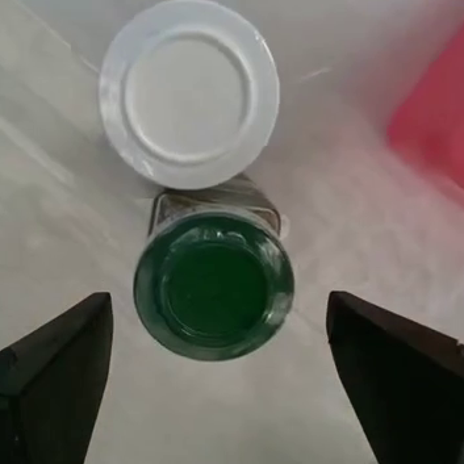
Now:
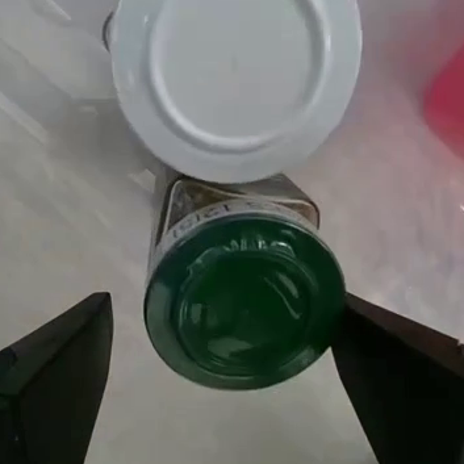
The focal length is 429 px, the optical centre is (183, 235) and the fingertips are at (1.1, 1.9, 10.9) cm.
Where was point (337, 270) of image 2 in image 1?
[285, 257]
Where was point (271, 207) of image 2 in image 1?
[231, 208]
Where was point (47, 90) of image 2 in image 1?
[64, 129]
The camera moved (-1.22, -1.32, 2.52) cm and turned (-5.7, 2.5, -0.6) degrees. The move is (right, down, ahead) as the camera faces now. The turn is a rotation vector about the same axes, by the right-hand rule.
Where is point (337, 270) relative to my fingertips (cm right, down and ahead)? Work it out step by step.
Same point in image 1: (285, 257)
Lens distortion: small
Corrected for the turn = (285, 257) rotated by (5.7, -2.5, 0.6) degrees = (265, 215)
Parallax in x = 265 - 337 = -72 px
Pixels from centre = 265 - 183 = 82 px
Depth = (focal length * move right - pixels from centre * move ahead) / parallax = (429 * (-1.22) - 82 * 2.52) / (-72) = (-523.38 - 206.64) / (-72) = -730.02 / (-72) = 10.1 cm
Right of the camera = (x - centre x) * depth / focal length = (337 - 183) * 10.1 / 429 = 3.6 cm
Down from the camera = (y - centre y) * depth / focal length = (270 - 235) * 10.1 / 429 = 0.8 cm
Offset = (right, down, depth) - fingertips = (3.6, 0.8, 10.1) - (1.1, 1.9, 10.9) = (2.5, -1.1, -0.8) cm
Between the fingers? maybe
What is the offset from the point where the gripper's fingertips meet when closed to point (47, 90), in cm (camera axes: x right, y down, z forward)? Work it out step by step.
Same point in image 1: (64, 129)
Lens distortion: small, but the point shifts too little to triangulate reliably
Depth by eye ~ 17.9 cm
Right of the camera = (x - centre x) * depth / focal length = (47 - 183) * 17.9 / 429 = -5.7 cm
Down from the camera = (y - centre y) * depth / focal length = (90 - 235) * 17.9 / 429 = -6.1 cm
Offset = (right, down, depth) - fingertips = (-5.7, -6.1, 17.9) - (1.1, 1.9, 10.9) = (-6.8, -8.0, 7.0) cm
Between the fingers? no
